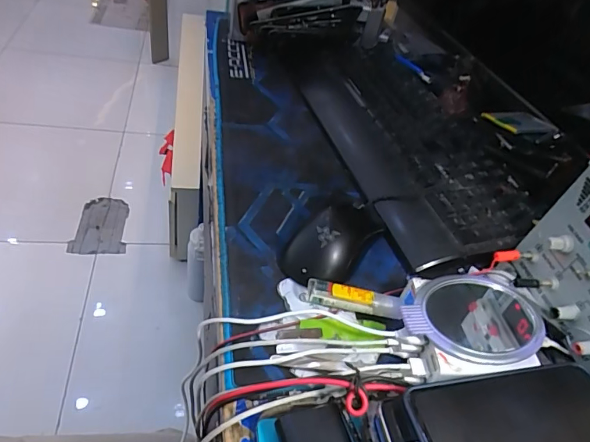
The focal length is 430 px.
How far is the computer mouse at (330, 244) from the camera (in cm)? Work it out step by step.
Edge pixels: (355, 206), (300, 284)
Real span: about 9.3 cm
Span in the image = sqrt((355 - 300)^2 + (284 - 206)^2) = 95 px
Depth = focal length * real span / span in the image = 430 * 9.3 / 95 = 42.1 cm
